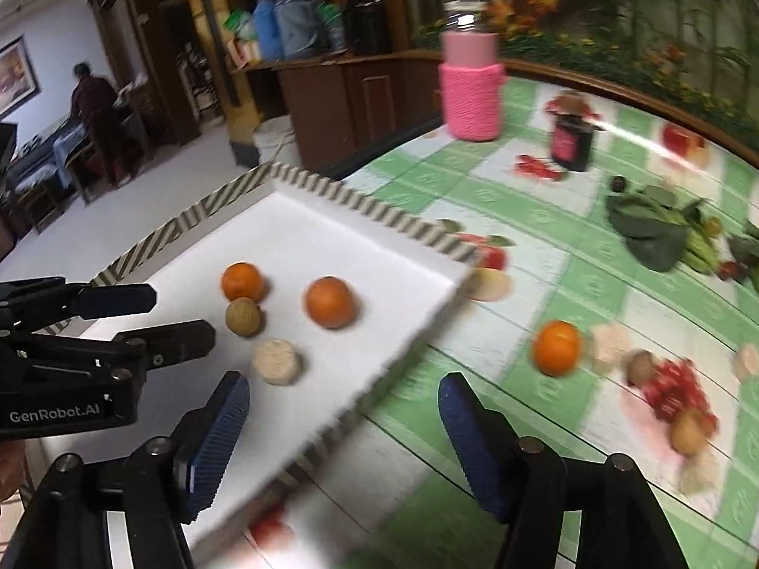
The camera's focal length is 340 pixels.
**A crop window starts centred on the image; to move it farther from the pale round fruit located at 241,318, should it slide right or left?**
right

**Pick the item nearer the photo's left edge: the pink bottle located at 471,73 or the pale round fruit located at 241,318?**
the pale round fruit

**If pixel rows were numbered from the bottom of the photo upward, which of the pale round fruit located at 241,318 or the pink bottle located at 471,73 would sit on a higher-numbered row?**
the pink bottle

**Compared with panning left, does panning the camera right carry more or less chance of the orange located at 557,343 blocking the middle of the view?**
more

**Is `depth(the orange located at 557,343) - depth(the pink bottle located at 471,73)` positive or negative?**
negative

**Would a line sliding down from the top of the photo reach the pink bottle located at 471,73 before the pale round fruit located at 241,318?**
yes

